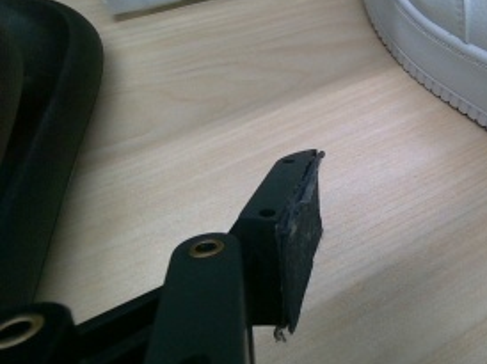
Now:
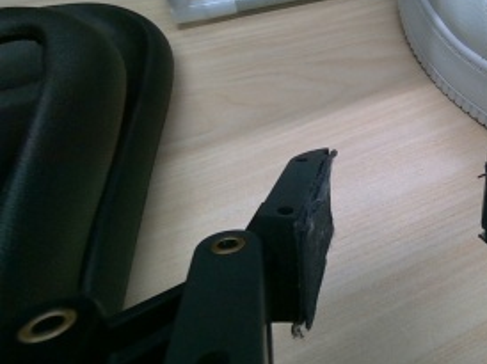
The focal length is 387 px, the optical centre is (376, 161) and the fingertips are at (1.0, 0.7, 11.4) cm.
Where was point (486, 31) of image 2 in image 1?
[452, 2]
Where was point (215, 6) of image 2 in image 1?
out of view
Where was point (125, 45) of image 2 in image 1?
[42, 39]
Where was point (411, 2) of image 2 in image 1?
out of view
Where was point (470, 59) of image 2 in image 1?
[436, 36]
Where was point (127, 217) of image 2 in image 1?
[30, 239]
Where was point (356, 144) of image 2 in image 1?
[314, 138]
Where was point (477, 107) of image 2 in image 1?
[448, 89]
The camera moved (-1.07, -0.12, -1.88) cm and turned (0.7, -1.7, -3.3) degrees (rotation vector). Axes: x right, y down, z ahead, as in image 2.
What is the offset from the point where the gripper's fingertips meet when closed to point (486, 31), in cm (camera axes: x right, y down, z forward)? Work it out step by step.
In image 1: (452, 2)
Lens distortion: small
Corrected for the turn = (452, 2) rotated by (-0.7, 1.7, 3.3) degrees = (473, 11)
Shift in y = 11 - 31 = -20 px
Pixels from centre = 11 - 161 = -150 px
Depth = (focal length · move down - pixels from centre · move ahead) / shift = (387 · (-0.12) - (-150) · (-1.88)) / (-20) = (-46.44 - 282) / (-20) = -328.44 / (-20) = 16.4 cm
Right of the camera = (x - centre x) · depth / focal length = (486 - 376) · 16.4 / 387 = 4.7 cm
Down from the camera = (y - centre y) · depth / focal length = (31 - 161) · 16.4 / 387 = -5.5 cm
Offset = (right, down, depth) - fingertips = (4.7, -5.5, 16.4) - (1.0, 0.7, 11.4) = (3.7, -6.2, 5.0) cm
Would closing now pinch that exact spot? no
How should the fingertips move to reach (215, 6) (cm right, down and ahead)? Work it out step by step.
In image 1: out of view, so can't triangulate
Depth ≈ 22.2 cm
Right of the camera = (x - centre x) · depth / focal length = (215 - 376) · 22.2 / 387 = -9.2 cm
Down from the camera = (y - centre y) · depth / focal length = (6 - 161) · 22.2 / 387 = -8.9 cm
Offset = (right, down, depth) - fingertips = (-9.2, -8.9, 22.2) - (1.0, 0.7, 11.4) = (-10.2, -9.6, 10.8) cm
Would closing now pinch that exact spot? no
